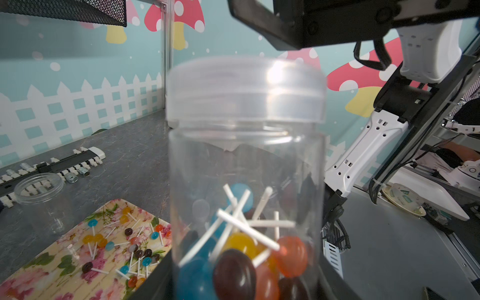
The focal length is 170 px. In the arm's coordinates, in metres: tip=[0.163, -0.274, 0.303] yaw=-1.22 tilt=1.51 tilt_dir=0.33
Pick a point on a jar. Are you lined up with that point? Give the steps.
Jar: pixel (242, 177)
Spot straight below the gripper: (242, 240)
Gap right in the image ≈ -0.012 m
Gap up in the image ≈ -0.010 m (measured in the arm's xy plane; from this camera angle, the point appears above the landing spot)
Image right, in the arm's axes = (cos(yaw), sin(yaw)) = (cos(-1.22), sin(-1.22)) = (0.344, -0.939)
Image up, in the arm's axes = (-sin(yaw), cos(yaw)) = (0.939, 0.344)
Move = gap right * image right + gap up * image up = -0.012 * (0.344, -0.939) + (-0.010) * (0.939, 0.344) = (-0.014, 0.008) m
Target = tip + move = (0.163, -0.274) + (-0.014, 0.008) = (0.149, -0.266) m
Distance to move = sqrt((-0.014)^2 + 0.008^2) = 0.016 m
Lined up (within 0.02 m)? 0.016 < 0.02, so yes
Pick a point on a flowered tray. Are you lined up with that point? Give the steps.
Flowered tray: pixel (52, 277)
Spot straight below the gripper: (242, 240)
Gap right in the image ≈ -0.247 m
Gap up in the image ≈ 0.076 m (measured in the arm's xy plane; from this camera angle, the point appears below the landing spot)
Image right, in the arm's axes = (cos(yaw), sin(yaw)) = (cos(-1.22), sin(-1.22)) = (0.344, -0.939)
Image up, in the arm's axes = (-sin(yaw), cos(yaw)) = (0.939, 0.344)
Move = gap right * image right + gap up * image up = -0.247 * (0.344, -0.939) + 0.076 * (0.939, 0.344) = (-0.014, 0.258) m
Target = tip + move = (0.163, -0.274) + (-0.014, 0.258) = (0.149, -0.016) m
Distance to move = sqrt((-0.014)^2 + 0.258^2) = 0.258 m
Lined up (within 0.02 m)? 0.258 >= 0.02, so no
